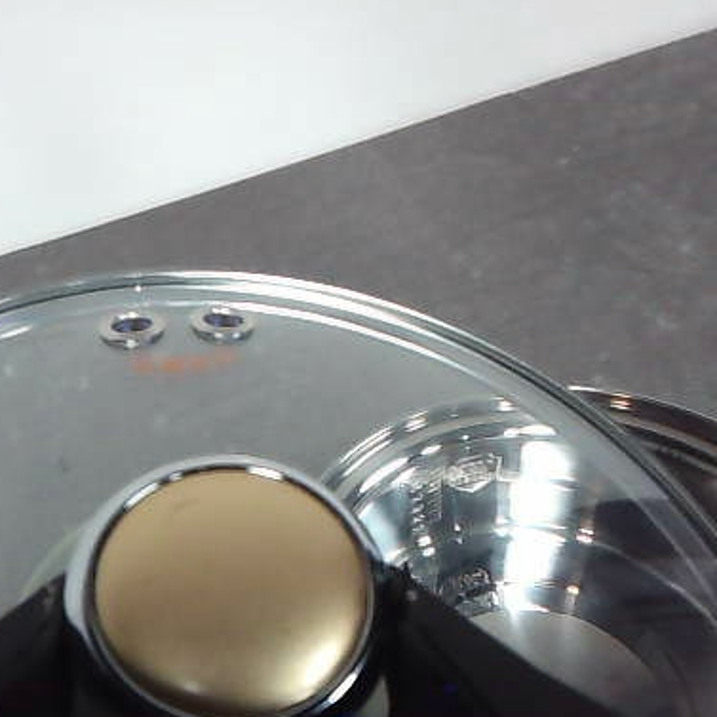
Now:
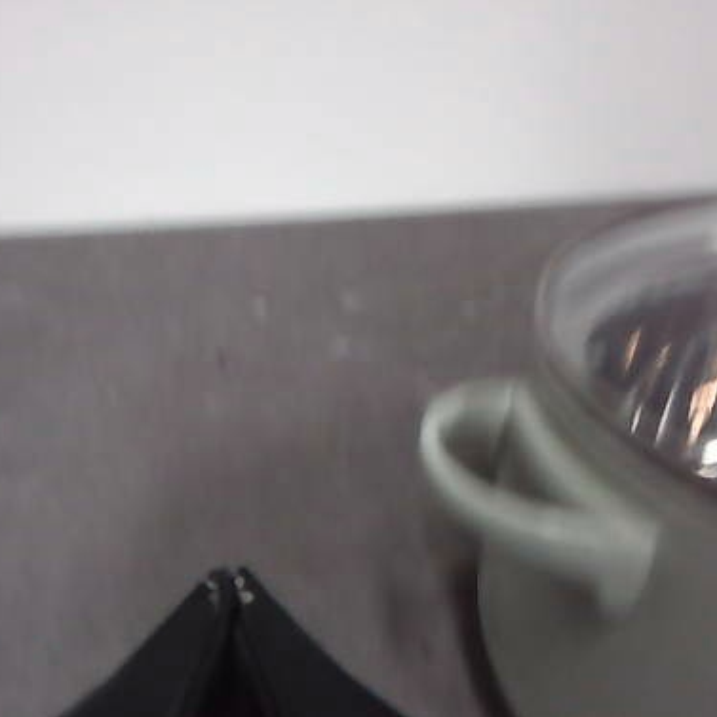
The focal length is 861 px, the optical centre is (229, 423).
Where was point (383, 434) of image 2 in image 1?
hidden
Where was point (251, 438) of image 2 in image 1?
hidden
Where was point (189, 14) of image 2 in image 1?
out of view
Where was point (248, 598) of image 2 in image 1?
on the gripper
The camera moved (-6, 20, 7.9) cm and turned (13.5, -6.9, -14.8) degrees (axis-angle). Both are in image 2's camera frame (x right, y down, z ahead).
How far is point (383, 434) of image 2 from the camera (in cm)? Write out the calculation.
Same point in image 1: hidden, so can't triangulate
Estimated depth ≈ 46.3 cm
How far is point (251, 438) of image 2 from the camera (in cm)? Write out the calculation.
Same point in image 1: hidden, so can't triangulate
Estimated depth ≈ 46.5 cm
